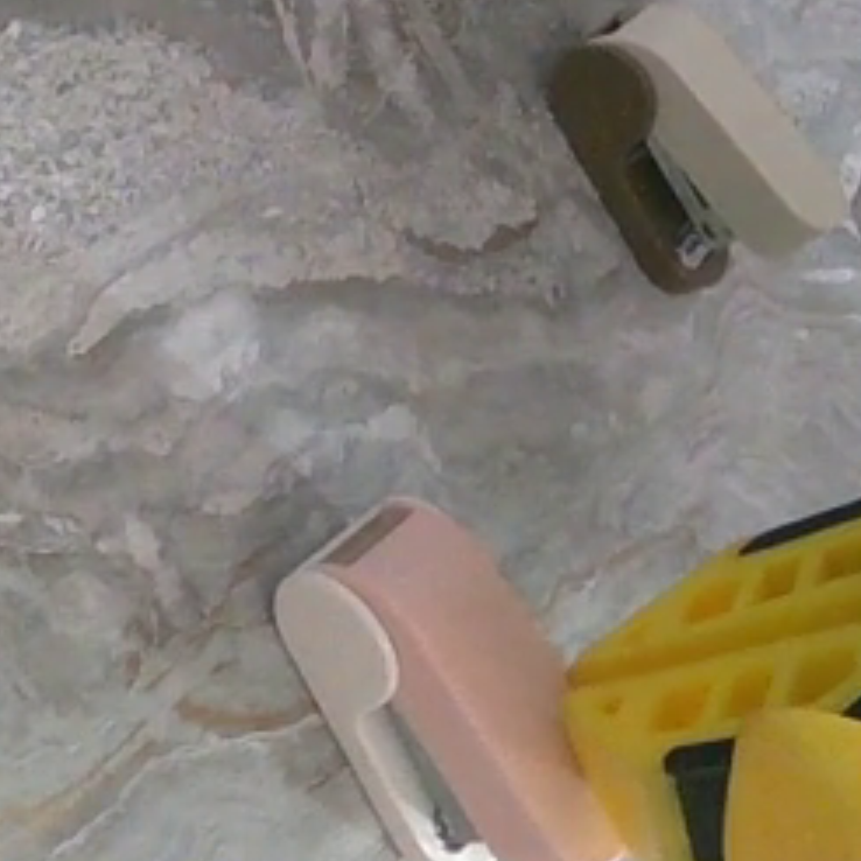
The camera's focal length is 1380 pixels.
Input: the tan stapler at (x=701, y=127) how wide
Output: Approximately 1.7 inches.
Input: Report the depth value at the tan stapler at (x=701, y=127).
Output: Approximately 11.6 inches.
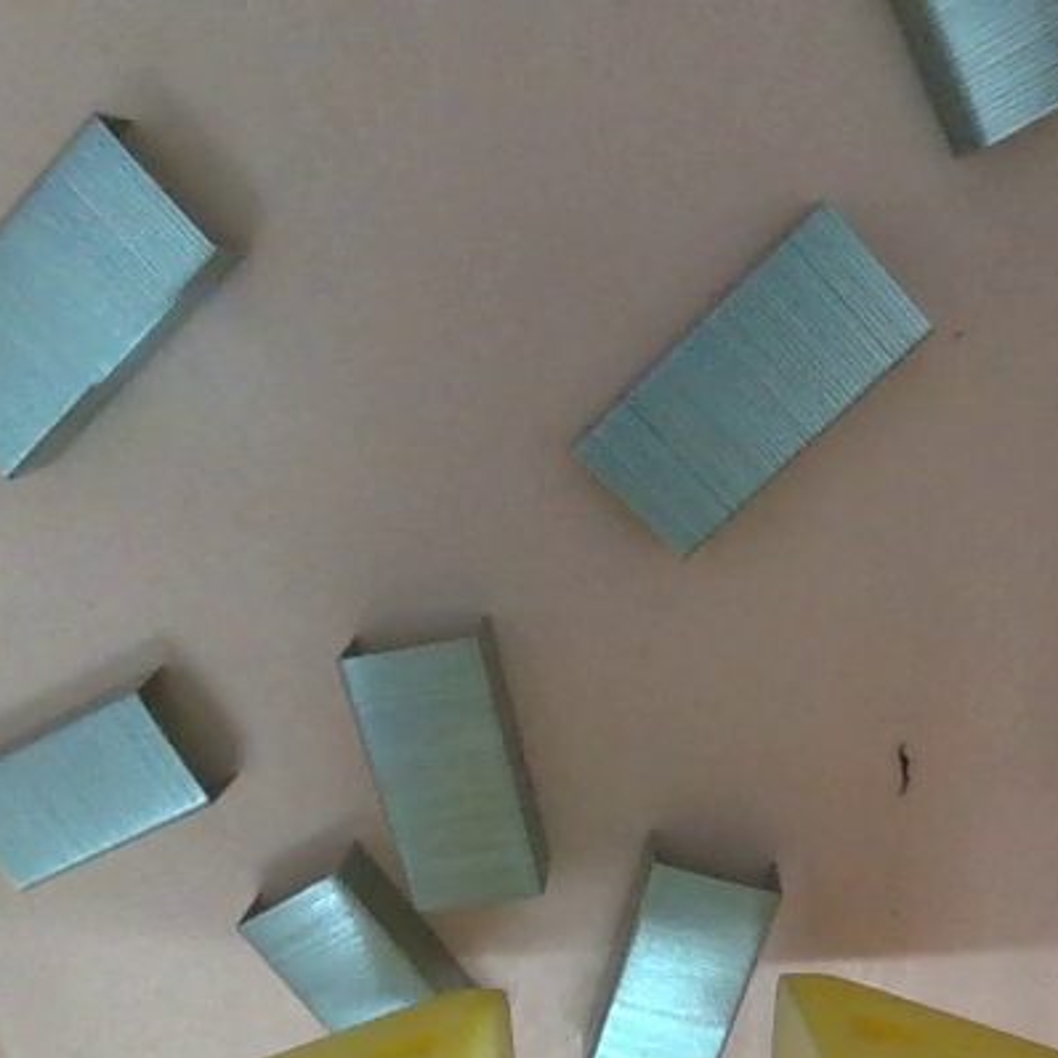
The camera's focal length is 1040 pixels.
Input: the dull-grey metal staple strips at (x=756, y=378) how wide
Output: Approximately 0.5 inches.
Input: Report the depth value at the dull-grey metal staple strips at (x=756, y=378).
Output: Approximately 3.0 inches.
